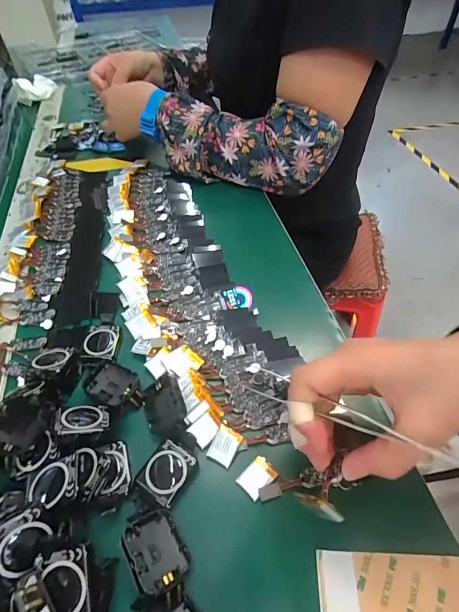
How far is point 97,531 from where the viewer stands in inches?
9.28

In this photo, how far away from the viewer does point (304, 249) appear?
0.701 metres

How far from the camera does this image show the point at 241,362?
1.014 feet

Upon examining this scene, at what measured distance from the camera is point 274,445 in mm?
267

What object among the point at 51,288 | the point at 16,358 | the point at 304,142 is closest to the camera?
the point at 16,358

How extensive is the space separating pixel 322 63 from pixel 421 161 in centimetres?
191.4

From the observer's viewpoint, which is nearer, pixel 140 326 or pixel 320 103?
pixel 140 326

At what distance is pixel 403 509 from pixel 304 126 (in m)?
0.402

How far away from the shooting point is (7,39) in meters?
2.033

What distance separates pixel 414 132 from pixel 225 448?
8.644 feet

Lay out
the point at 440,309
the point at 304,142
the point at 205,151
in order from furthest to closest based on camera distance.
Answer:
the point at 440,309 → the point at 205,151 → the point at 304,142

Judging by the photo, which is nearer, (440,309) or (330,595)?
(330,595)

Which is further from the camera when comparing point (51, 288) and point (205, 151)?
point (205, 151)

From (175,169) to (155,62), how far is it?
0.279m

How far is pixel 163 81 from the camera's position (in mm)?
667

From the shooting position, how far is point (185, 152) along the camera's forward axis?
1.614ft

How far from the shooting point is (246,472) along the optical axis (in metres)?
0.254

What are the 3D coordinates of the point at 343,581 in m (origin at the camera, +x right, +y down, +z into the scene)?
(0.069, 0.165, 0.216)

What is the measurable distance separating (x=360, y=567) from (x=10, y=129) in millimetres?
751

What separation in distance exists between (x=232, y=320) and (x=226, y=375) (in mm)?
56

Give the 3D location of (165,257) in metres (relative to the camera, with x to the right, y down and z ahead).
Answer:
(-0.070, -0.053, 0.392)

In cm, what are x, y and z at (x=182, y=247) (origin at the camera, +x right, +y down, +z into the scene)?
(-5.3, -6.6, 39.8)

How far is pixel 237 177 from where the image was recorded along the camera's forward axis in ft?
1.606
